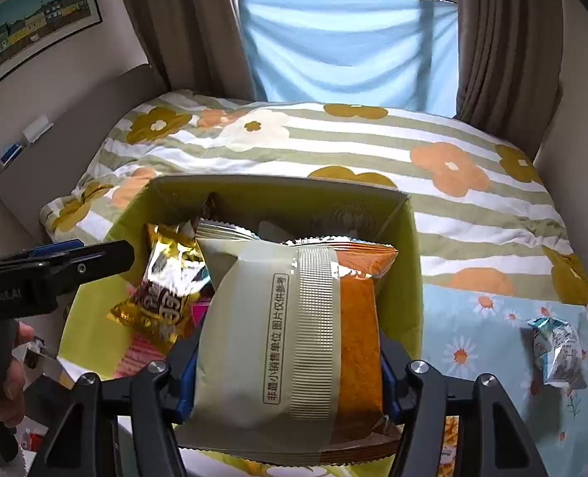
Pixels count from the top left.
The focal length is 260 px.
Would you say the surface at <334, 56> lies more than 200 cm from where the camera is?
no
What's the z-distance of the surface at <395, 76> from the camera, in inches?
44.7 in
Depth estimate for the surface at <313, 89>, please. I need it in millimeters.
1338 mm
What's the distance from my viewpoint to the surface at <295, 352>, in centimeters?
7.9 cm
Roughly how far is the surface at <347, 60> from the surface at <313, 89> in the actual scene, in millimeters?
285 mm
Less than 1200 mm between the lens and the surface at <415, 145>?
yes
